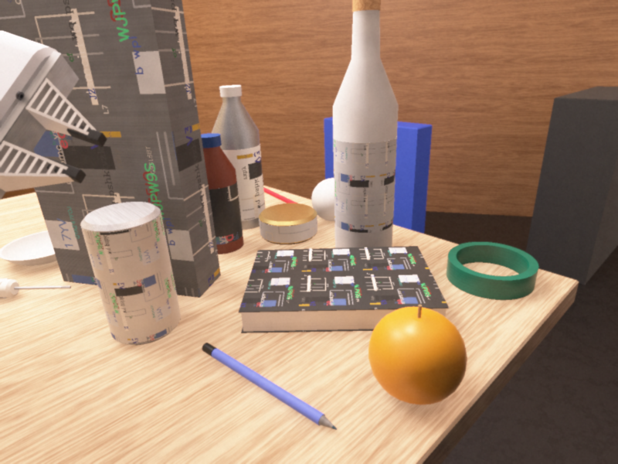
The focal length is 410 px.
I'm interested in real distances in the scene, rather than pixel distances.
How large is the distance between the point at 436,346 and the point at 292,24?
2.787m

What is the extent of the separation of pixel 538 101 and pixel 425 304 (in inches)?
102.13

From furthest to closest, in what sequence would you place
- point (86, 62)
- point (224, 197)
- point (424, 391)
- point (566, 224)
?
point (566, 224) > point (224, 197) > point (86, 62) > point (424, 391)

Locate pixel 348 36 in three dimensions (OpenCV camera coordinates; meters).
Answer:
(0.251, -1.233, 2.616)

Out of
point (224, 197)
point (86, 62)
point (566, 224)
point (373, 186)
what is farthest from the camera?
point (566, 224)

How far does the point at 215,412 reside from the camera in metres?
0.311

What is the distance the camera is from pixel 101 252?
1.140ft

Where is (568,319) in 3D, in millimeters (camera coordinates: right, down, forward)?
(1073, 363, 1715)

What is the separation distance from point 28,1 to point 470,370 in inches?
19.85

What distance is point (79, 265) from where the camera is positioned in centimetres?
49.0

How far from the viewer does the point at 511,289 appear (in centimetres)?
42.8

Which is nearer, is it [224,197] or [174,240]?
[174,240]

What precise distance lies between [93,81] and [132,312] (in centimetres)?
21.9

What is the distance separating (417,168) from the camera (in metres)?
1.657

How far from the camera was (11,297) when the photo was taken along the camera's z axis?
47.3 centimetres

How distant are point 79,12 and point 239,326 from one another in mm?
320

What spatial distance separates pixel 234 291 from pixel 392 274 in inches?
7.02

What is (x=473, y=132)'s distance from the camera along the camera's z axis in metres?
2.646

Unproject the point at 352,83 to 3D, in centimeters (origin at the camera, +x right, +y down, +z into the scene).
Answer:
(4.8, -16.4, 45.7)

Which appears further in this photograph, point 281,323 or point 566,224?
point 566,224

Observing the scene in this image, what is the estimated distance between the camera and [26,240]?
591 millimetres

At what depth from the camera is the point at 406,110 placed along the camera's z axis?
270.0cm

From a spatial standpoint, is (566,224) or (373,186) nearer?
(373,186)
